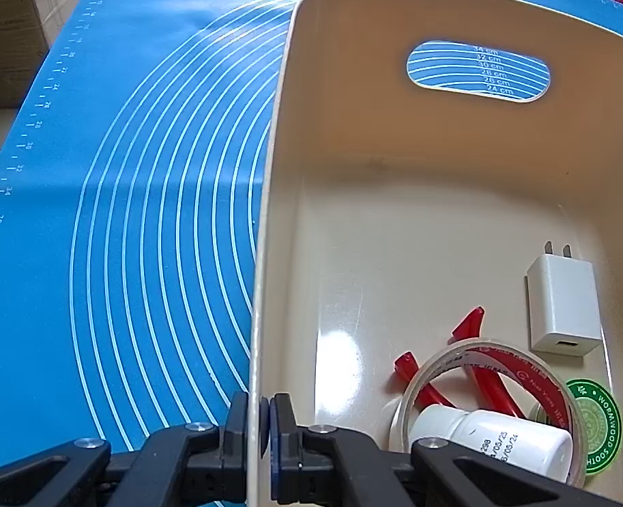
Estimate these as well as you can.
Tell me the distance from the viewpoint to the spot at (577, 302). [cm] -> 23.4
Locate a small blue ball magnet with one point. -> No small blue ball magnet in view
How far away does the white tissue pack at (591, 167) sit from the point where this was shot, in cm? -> Not visible
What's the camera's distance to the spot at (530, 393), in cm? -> 20.0
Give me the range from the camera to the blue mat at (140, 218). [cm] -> 26.9
